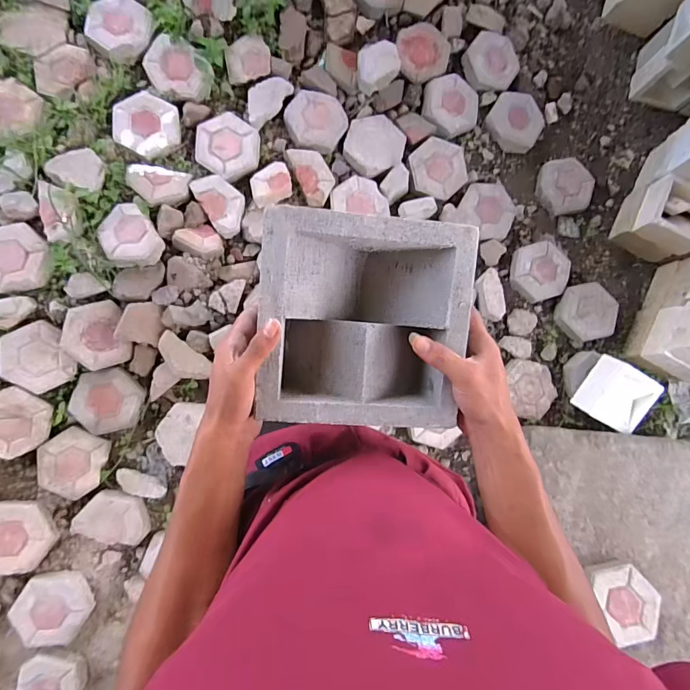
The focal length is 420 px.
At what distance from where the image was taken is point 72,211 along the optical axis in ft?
4.249

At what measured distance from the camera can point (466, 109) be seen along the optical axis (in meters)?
1.526

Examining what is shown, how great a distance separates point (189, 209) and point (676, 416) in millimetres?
1857

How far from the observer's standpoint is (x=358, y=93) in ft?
4.849

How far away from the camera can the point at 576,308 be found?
148.1 cm

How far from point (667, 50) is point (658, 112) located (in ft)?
0.773

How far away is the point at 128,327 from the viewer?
4.338 feet

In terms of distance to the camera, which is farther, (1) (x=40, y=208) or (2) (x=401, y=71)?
(2) (x=401, y=71)

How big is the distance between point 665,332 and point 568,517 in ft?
2.253

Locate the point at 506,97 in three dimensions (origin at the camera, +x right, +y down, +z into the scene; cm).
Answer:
(57.8, -88.9, 150.9)

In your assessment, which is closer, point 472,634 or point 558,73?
point 472,634

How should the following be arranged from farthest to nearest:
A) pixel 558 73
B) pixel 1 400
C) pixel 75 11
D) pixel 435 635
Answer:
pixel 558 73
pixel 75 11
pixel 1 400
pixel 435 635

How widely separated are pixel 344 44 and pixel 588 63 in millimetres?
947

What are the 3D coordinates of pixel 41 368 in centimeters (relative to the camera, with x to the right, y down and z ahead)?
(-91.5, 6.9, 128.6)

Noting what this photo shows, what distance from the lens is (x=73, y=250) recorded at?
4.184ft

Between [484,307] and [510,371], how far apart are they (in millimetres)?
238

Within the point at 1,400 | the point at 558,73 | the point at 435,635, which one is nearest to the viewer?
the point at 435,635

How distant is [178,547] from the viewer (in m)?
0.367

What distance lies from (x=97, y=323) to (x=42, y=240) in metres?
0.314

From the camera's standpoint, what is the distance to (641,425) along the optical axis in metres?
1.476

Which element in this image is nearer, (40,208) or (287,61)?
(40,208)

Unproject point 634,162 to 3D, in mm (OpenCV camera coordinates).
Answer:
(1114, -701, 1610)

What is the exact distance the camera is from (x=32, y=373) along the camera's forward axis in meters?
1.289
